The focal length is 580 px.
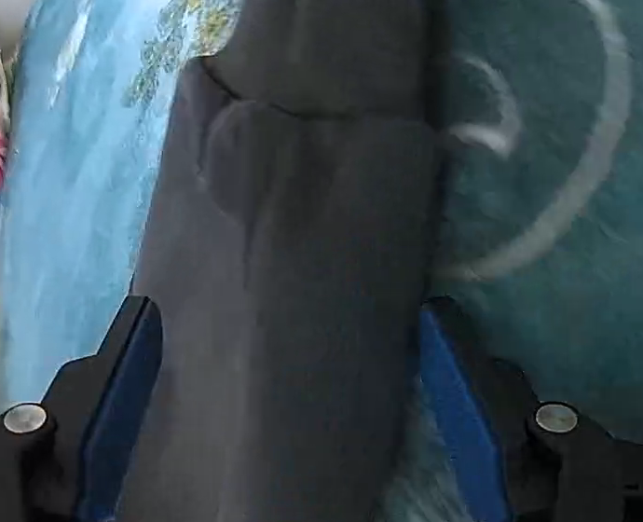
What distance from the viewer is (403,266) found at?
137mm

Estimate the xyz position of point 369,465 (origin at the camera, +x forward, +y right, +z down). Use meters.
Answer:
(0.133, 0.012, 0.050)

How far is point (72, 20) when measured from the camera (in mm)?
510

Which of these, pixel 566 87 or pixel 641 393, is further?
pixel 566 87

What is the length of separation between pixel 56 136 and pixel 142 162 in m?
0.20

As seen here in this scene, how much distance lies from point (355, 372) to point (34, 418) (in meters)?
0.08

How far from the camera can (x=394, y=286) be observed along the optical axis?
0.14m

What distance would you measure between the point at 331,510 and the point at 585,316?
73 millimetres

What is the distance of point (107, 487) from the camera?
80 mm

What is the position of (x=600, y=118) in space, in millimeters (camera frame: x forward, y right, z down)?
(116, 64, -30)

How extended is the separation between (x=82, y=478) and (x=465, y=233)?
102 millimetres

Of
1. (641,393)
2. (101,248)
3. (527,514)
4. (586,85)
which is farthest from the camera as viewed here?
(101,248)

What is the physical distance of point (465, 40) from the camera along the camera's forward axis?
149 mm

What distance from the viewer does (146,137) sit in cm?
28.6

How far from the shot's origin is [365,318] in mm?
135

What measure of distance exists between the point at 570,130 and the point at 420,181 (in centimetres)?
3.9

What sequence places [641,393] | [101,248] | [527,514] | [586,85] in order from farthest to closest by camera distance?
[101,248] > [586,85] > [641,393] > [527,514]

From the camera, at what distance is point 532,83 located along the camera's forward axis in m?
0.13

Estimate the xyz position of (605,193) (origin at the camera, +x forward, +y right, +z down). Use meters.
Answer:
(0.113, 0.062, -0.012)

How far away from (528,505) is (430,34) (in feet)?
0.45

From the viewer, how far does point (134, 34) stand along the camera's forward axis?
34.6 cm

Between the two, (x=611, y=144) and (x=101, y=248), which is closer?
(x=611, y=144)

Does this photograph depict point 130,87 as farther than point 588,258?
Yes
